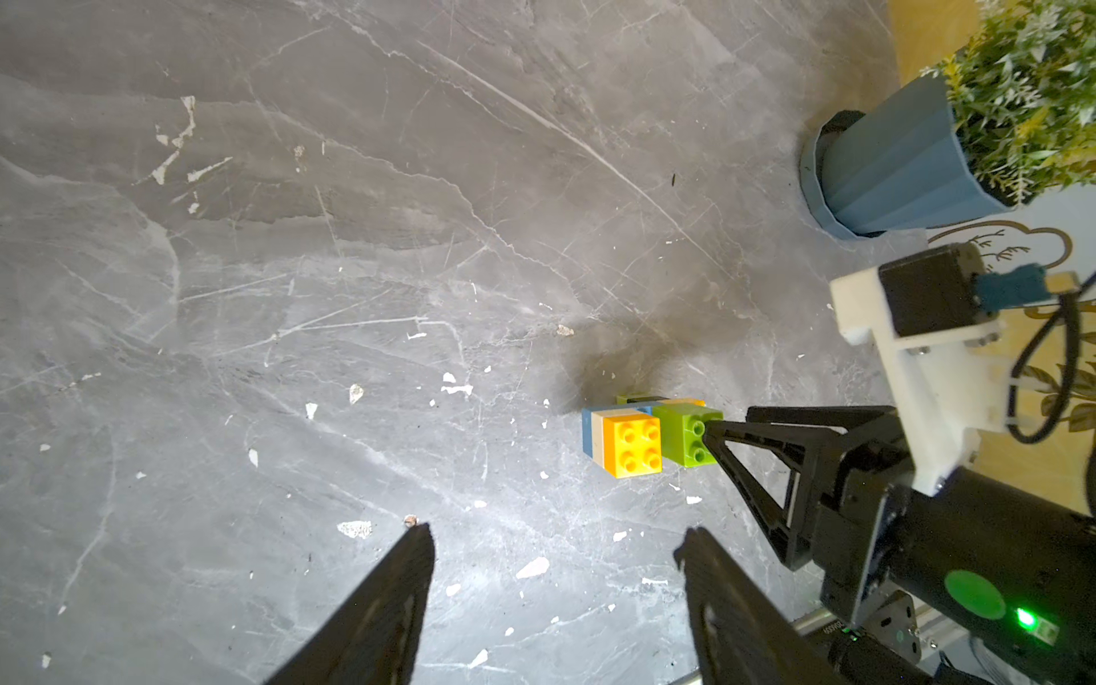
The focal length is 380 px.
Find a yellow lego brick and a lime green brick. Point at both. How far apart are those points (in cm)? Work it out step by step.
Yellow lego brick: pixel (633, 434), depth ≈ 25.0 cm
Lime green brick: pixel (683, 419), depth ≈ 24.9 cm
Gap across the image ≈ 3.3 cm
Depth gap = 25.0 - 24.9 = 0.1 cm
Distance = √(gap across the image² + depth gap²) = √(3.3² + 0.1²) = 3.3 cm
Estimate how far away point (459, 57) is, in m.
0.316
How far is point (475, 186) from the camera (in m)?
0.313
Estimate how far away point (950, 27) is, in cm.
47.6
